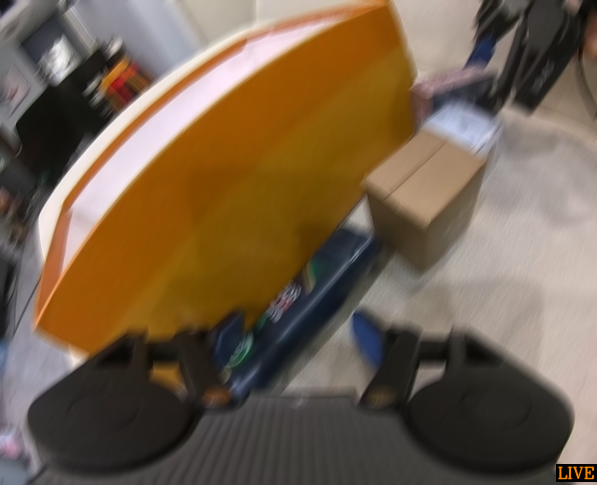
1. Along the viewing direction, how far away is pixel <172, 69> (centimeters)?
132.1 centimetres, roughly.
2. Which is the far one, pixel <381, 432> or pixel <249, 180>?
That's pixel <249, 180>.
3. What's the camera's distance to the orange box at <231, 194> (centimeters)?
Estimated at 13.0 centimetres.
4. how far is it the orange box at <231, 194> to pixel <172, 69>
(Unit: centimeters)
Just about 179.0 centimetres.
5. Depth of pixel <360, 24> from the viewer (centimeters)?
It's about 12.8 centimetres away.
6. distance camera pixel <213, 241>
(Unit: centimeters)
I'd estimate 13.4 centimetres.
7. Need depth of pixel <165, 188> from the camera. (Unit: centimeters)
It's roughly 10.6 centimetres from the lens.
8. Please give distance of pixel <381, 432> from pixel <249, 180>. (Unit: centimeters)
They're about 12.0 centimetres apart.
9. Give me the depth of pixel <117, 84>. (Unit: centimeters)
138.5 centimetres, roughly.
